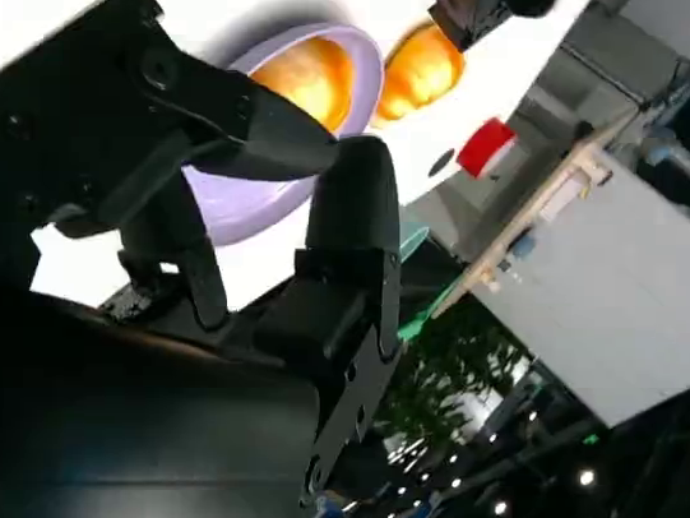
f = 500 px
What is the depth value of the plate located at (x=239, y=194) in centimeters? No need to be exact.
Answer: about 40 centimetres
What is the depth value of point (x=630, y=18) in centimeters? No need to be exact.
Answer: about 211 centimetres
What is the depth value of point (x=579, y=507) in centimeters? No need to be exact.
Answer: about 418 centimetres
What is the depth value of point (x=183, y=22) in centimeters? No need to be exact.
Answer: about 25 centimetres
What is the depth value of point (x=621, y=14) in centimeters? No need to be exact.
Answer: about 212 centimetres
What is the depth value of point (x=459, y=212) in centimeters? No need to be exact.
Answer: about 227 centimetres
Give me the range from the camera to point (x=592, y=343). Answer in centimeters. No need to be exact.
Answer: about 256 centimetres
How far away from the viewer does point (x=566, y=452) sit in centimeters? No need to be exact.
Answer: about 461 centimetres
